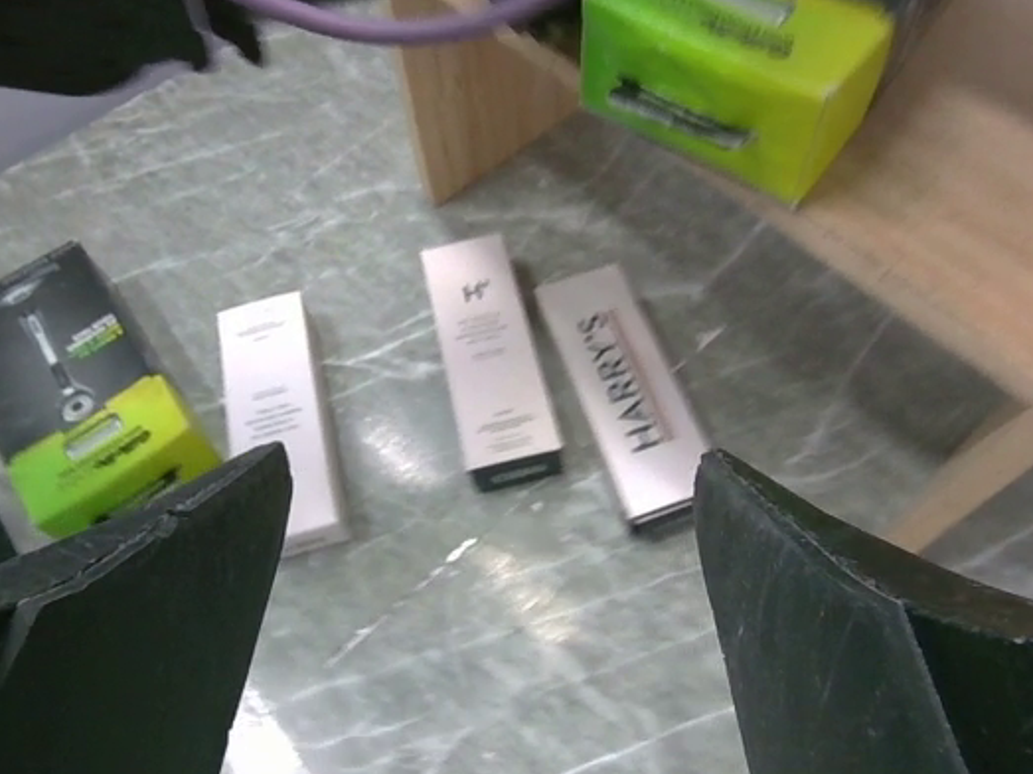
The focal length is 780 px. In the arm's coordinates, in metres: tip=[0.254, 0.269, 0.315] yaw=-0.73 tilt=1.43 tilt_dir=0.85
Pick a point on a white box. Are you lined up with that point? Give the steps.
White box: at (508, 431)
Where the gripper would land if lowered straight down: (547, 709)
Offset right in the picture ≈ -0.018 m
Offset up in the picture ≈ 0.145 m
Picture right, in the arm's axes = (cos(yaw), sin(yaw)) = (cos(-0.73), sin(-0.73)) = (0.745, -0.667)
Picture up, in the arm's axes = (-sin(yaw), cos(yaw)) = (0.667, 0.745)
Move = offset right × picture right + offset up × picture up = -0.018 × (0.745, -0.667) + 0.145 × (0.667, 0.745) = (0.083, 0.120) m
Target = tip + move = (0.254, 0.269) + (0.083, 0.120) = (0.337, 0.389) m
Length of the move = √(0.083² + 0.120²) = 0.146 m
Lined up (within 0.02 m)? 0.146 ≥ 0.02, so no
